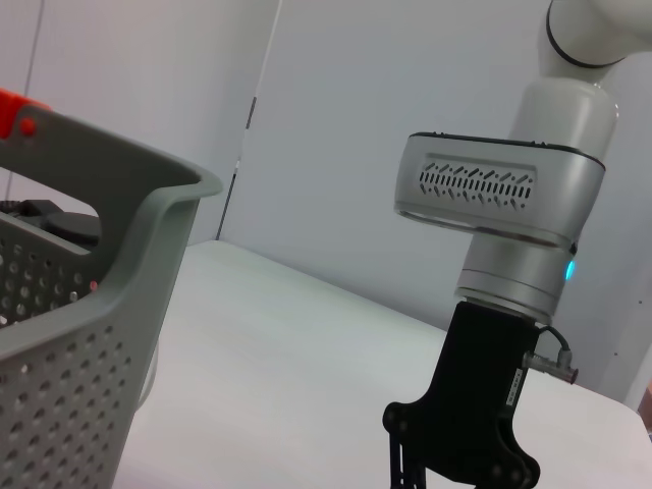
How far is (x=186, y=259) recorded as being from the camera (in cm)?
74.4

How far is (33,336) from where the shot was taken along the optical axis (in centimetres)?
17.0

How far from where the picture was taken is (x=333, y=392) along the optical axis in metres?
0.53

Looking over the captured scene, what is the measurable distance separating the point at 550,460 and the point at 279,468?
25.7cm

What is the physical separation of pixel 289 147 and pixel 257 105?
70mm

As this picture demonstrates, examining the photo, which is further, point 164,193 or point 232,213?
point 232,213

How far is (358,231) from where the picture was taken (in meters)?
0.82

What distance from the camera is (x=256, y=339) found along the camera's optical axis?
1.923ft

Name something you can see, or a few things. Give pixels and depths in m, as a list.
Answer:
- bin wall (92,336): 0.209 m

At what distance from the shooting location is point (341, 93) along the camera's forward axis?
2.600 feet

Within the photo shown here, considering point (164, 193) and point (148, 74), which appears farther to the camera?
point (148, 74)

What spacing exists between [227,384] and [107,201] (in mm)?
236

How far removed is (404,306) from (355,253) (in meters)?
0.10

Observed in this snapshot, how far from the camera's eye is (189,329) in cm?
56.5

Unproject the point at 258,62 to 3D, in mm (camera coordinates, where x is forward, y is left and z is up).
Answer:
(798, 78, 238)

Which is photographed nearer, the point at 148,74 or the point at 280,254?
the point at 148,74

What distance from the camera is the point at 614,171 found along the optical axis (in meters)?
0.74

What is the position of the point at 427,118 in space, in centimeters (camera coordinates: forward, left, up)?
(77.4, -13.5, 16.2)
